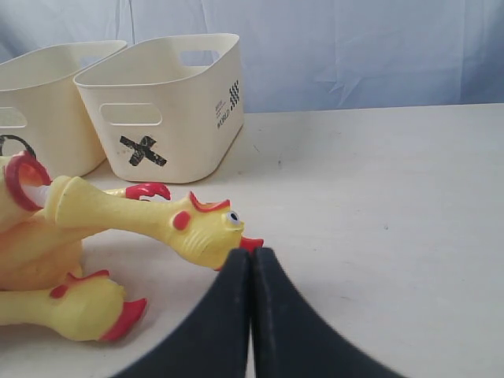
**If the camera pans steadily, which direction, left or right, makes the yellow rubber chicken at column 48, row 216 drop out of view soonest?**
right

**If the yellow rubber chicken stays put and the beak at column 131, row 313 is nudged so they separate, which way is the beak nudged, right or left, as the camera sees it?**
right

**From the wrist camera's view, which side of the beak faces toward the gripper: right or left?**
right

